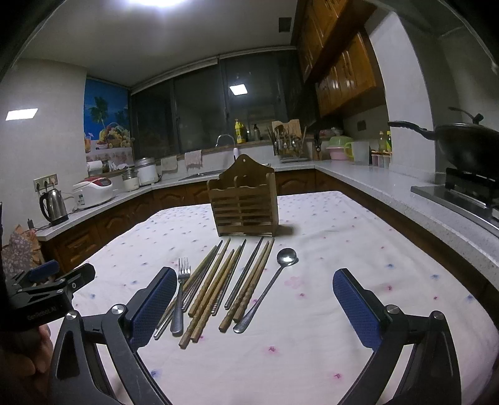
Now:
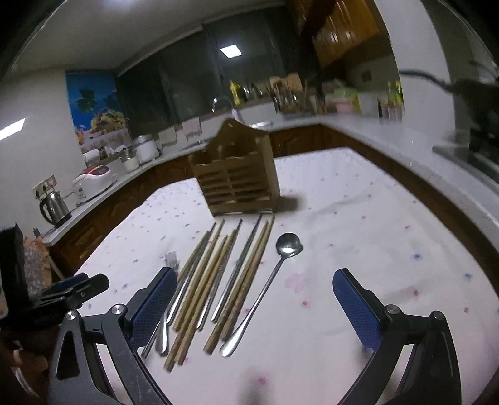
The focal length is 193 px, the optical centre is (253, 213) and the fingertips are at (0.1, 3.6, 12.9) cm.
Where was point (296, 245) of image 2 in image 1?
[294, 256]
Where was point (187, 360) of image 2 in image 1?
[202, 338]
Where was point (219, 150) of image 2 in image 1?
[234, 179]
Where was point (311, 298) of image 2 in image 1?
[307, 292]
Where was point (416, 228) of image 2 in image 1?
[391, 248]
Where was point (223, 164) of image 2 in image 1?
[236, 191]
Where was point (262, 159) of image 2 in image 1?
[269, 191]
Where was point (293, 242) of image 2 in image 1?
[291, 254]
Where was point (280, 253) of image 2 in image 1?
[280, 262]
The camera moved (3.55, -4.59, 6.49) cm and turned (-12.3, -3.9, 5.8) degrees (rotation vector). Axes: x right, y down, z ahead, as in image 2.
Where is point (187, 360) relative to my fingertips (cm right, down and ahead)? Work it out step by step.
Same point in image 1: (202, 338)
Lens distortion: too large to triangulate
Estimated depth ≈ 14.6 cm
Right of the camera ≈ -6.7 cm
Down from the camera ≈ 15.1 cm
Offset = (right, down, depth) - fingertips = (-6.7, 15.1, 14.6) - (0.1, 3.6, 12.9) = (-6.8, 11.5, 1.7) cm
Would the fingertips close on that exact spot? no
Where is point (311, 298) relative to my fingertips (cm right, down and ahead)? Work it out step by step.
Same point in image 1: (307, 292)
Lens distortion: large, but it has little effect on this depth
Without the rotation = (307, 292) rotated by (12.3, 3.9, -5.8) degrees = (323, 242)
Parallax in y = 242 - 298 = -56 px
Pixels from centre = 242 - 213 = 29 px
Depth = (focal length · move down - pixels from centre · move ahead) / parallax = (193 · (-4.59) - 29 · 6.49) / (-56) = (-885.87 - 188.21) / (-56) = -1074.08 / (-56) = 19.2 cm
Right of the camera ≈ 6.3 cm
Down from the camera ≈ 9.3 cm
Offset = (right, down, depth) - fingertips = (6.3, 9.3, 19.2) - (0.1, 3.6, 12.9) = (6.2, 5.7, 6.3) cm
Would the fingertips close on that exact spot? no
